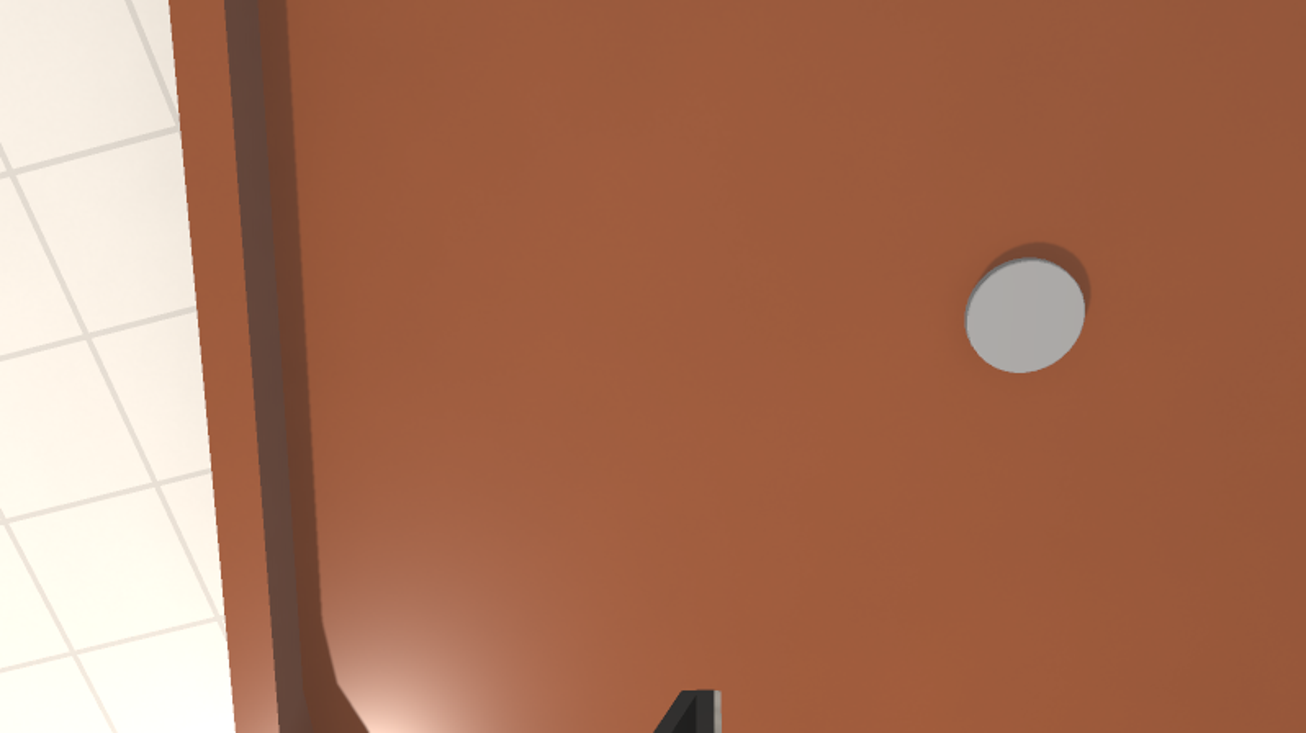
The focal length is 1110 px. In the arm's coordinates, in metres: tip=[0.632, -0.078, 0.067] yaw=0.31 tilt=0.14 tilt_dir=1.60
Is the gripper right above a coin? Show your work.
Coin: pixel (1025, 314)
Spot straight below the gripper: (921, 367)
Offset right in the image ~ 0.016 m
Offset up in the image ~ 0.010 m
Image right, in the arm's axes = (cos(yaw), sin(yaw)) = (cos(0.31), sin(0.31)) = (0.952, 0.305)
Image up, in the arm's axes = (-sin(yaw), cos(yaw)) = (-0.305, 0.952)
Move = offset right * image right + offset up * image up = 0.016 * (0.952, 0.305) + 0.010 * (-0.305, 0.952) = (0.012, 0.014) m
Target = tip + move = (0.632, -0.078) + (0.012, 0.014) = (0.644, -0.064) m
Distance to move = sqrt(0.012**2 + 0.014**2) = 0.018 m
Lined up (within 0.02 m)? 0.018 < 0.02, so yes
